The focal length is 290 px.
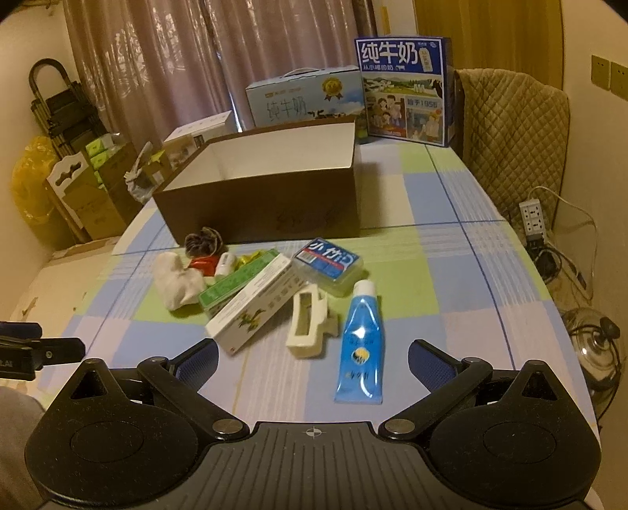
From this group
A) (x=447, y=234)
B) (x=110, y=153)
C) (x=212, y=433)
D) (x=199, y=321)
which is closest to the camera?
(x=212, y=433)

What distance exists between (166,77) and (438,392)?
6.352ft

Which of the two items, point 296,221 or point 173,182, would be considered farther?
point 173,182

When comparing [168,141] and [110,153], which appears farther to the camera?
[110,153]

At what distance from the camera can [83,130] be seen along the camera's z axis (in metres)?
1.354

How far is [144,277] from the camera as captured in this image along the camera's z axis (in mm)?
474

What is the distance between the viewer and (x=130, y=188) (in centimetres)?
111.3

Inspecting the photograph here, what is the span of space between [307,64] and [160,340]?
154.0cm

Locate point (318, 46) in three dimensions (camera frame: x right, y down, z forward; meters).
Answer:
(0.025, -1.173, 1.201)

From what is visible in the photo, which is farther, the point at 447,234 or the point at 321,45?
the point at 321,45

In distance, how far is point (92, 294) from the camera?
470 millimetres

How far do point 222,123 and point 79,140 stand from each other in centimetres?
156.6

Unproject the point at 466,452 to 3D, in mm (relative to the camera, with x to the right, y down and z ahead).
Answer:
(30, 36, 45)

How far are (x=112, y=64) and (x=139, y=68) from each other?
0.240 metres

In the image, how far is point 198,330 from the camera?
36.7 cm

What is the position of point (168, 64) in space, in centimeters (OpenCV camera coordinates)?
(-85.2, -121.3, 123.9)

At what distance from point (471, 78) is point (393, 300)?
0.666 m

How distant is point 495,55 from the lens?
53.5 centimetres

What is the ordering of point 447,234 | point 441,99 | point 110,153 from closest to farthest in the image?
point 447,234, point 441,99, point 110,153

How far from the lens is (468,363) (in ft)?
0.269

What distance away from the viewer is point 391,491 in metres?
0.039

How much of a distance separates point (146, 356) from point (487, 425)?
0.411m

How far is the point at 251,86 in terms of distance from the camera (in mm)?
601
